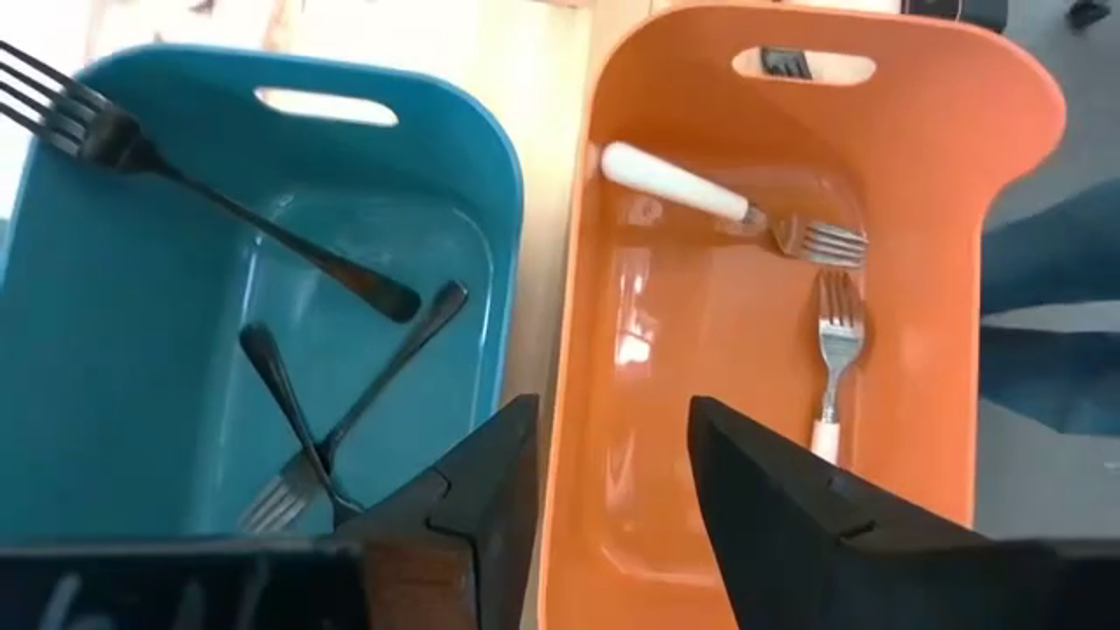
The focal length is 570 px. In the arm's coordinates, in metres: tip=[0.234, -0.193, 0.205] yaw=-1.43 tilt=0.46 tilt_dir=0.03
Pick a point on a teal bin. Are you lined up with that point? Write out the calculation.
Teal bin: pixel (105, 352)
Where the gripper would land: (575, 400)
Gap right in the image ≈ -0.206 m
Gap up in the image ≈ 0.021 m
Image right, in the arm's axes = (cos(yaw), sin(yaw)) = (cos(-1.43), sin(-1.43)) = (0.140, -0.990)
Image up, in the arm's axes = (-sin(yaw), cos(yaw)) = (0.990, 0.140)
Move = gap right × image right + gap up × image up = -0.206 × (0.140, -0.990) + 0.021 × (0.990, 0.140) = (-0.008, 0.207) m
Goal = tip + move = (0.234, -0.193) + (-0.008, 0.207) = (0.226, 0.014) m
Distance to move = √((-0.008)² + 0.207²) = 0.207 m
Lined up (within 0.02 m)? 0.207 ≥ 0.02, so no
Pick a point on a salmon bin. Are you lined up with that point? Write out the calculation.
Salmon bin: pixel (910, 263)
Where the gripper would land: (575, 400)
Gap right in the image ≈ 0.182 m
Gap up in the image ≈ 0.069 m
Image right, in the arm's axes = (cos(yaw), sin(yaw)) = (cos(-1.43), sin(-1.43)) = (0.140, -0.990)
Image up, in the arm's axes = (-sin(yaw), cos(yaw)) = (0.990, 0.140)
Move = gap right × image right + gap up × image up = 0.182 × (0.140, -0.990) + 0.069 × (0.990, 0.140) = (0.094, -0.171) m
Goal = tip + move = (0.234, -0.193) + (0.094, -0.171) = (0.328, -0.364) m
Distance to move = √(0.094² + (-0.171)²) = 0.195 m
Lined up (within 0.02 m)? 0.195 ≥ 0.02, so no
